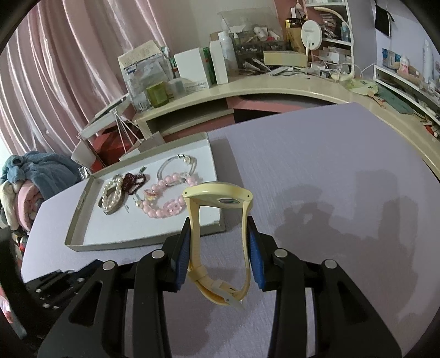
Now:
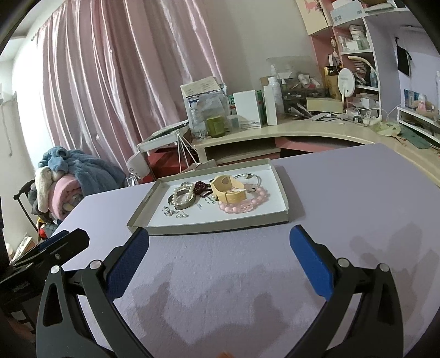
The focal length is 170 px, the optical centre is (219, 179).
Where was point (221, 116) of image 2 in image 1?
[162, 82]
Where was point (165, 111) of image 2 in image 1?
[107, 87]
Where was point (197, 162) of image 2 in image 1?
[140, 139]
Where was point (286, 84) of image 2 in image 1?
[239, 38]
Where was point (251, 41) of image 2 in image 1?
out of view
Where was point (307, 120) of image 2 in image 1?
[265, 75]
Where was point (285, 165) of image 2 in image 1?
[229, 136]
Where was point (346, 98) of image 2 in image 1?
[310, 51]
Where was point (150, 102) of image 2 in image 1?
[91, 81]
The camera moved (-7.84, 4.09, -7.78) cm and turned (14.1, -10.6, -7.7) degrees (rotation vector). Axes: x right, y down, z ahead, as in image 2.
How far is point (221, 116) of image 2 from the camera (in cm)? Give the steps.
Same point in image 1: (162, 82)
Lens distortion: too large to triangulate
Estimated depth ≈ 76.2 cm
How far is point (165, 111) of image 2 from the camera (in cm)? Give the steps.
Same point in image 1: (107, 87)
Lens distortion: too large to triangulate
Estimated depth ≈ 98.5 cm
